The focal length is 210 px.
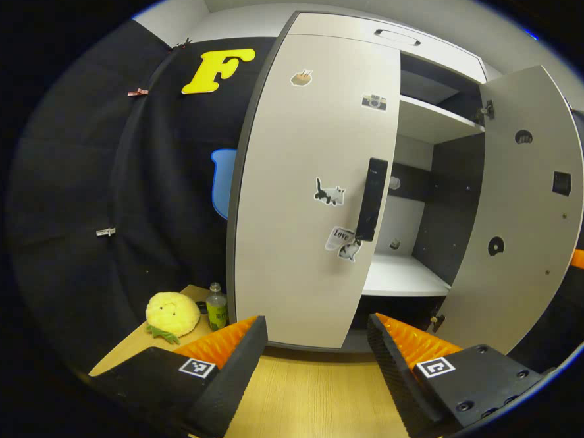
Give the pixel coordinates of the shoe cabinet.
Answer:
(383,39)

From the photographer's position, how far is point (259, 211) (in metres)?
0.36

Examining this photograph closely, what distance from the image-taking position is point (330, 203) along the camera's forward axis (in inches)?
13.73

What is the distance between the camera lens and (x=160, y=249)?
0.82 metres

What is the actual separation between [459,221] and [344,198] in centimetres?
33.2

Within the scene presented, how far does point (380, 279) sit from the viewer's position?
0.43 m

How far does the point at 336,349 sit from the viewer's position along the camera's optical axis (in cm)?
43.4

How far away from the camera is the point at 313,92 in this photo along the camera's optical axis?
31.2 centimetres

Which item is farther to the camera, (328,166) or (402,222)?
(402,222)

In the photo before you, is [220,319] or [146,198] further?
[146,198]

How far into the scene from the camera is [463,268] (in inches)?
13.56

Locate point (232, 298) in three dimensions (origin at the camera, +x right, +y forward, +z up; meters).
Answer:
(-0.132, 0.409, -0.191)

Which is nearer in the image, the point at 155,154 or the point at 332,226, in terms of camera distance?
the point at 332,226

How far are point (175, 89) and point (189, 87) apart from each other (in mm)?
80

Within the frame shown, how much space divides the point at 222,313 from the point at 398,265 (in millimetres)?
542

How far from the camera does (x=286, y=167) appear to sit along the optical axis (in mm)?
344

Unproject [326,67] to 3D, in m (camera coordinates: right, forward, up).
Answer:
(0.054, 0.299, 0.329)

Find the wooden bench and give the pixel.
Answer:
[305,394]

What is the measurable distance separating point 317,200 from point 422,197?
1.552ft
